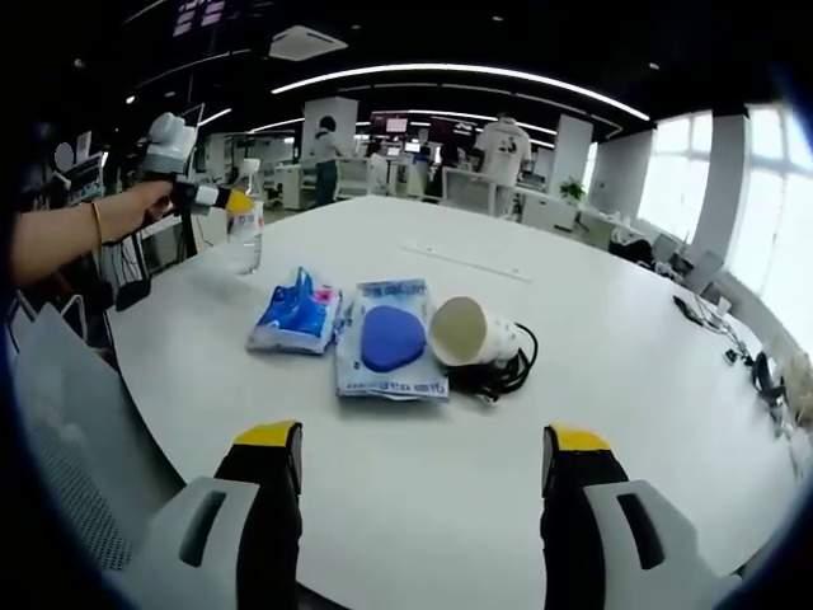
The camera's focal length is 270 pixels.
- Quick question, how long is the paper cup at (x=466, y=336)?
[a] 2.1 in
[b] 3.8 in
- [b]
